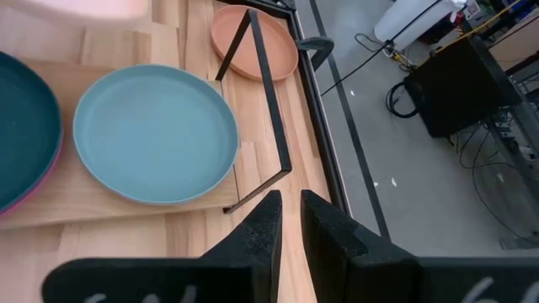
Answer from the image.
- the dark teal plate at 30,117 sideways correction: left: 251 millimetres
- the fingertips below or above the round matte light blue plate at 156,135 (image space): below
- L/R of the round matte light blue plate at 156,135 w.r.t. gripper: left
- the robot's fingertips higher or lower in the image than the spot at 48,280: higher
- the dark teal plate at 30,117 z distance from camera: 274 millimetres
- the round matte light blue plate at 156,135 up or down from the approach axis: down
